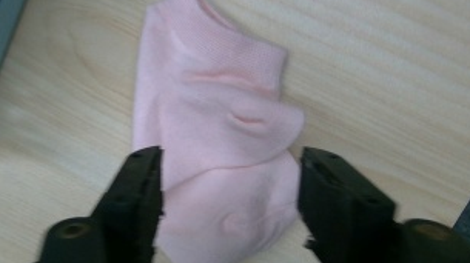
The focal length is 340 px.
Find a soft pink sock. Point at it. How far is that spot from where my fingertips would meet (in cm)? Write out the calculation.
Where the fingertips would meet: pixel (227, 171), depth ≈ 11.2 cm
Soft pink sock: pixel (214, 159), depth ≈ 15.8 cm
Forward = object depth - fingertip depth = 15.8 - 11.2 = 4.6 cm
Right of the fingertips ≈ -0.2 cm
Down from the fingertips ≈ -0.3 cm
Straight-line distance = √(forward² + right² + down²) = √(4.6² + (-0.2)² + (-0.3)²) = 4.6 cm
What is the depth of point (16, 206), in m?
0.182
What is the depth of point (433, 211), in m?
0.163
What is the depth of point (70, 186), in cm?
17.8
